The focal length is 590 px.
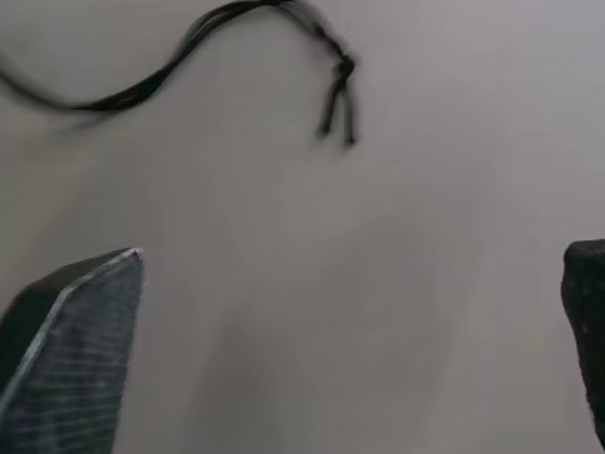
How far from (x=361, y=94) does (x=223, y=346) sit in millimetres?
90

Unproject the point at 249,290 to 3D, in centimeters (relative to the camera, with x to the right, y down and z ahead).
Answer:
(-1.2, 1.4, 13.2)

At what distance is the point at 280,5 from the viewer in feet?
0.638

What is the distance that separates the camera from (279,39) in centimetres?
18.5

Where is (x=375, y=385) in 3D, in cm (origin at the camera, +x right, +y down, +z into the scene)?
(1.6, 3.4, 12.5)

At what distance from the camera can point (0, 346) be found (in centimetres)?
6.3

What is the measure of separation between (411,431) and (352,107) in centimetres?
9.4

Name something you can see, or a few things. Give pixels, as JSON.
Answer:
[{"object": "drawstring cord", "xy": [344, 68]}]

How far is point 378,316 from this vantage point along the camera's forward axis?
13.4cm

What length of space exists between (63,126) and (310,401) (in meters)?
0.097

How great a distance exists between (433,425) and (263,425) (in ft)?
0.113

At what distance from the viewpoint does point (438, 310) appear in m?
0.134

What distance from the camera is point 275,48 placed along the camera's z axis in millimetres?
183

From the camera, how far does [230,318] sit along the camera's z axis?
4.97 inches

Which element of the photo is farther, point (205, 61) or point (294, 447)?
point (205, 61)

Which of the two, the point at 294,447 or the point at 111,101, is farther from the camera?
the point at 111,101

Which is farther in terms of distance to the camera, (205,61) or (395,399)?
(205,61)

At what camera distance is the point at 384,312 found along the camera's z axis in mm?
134
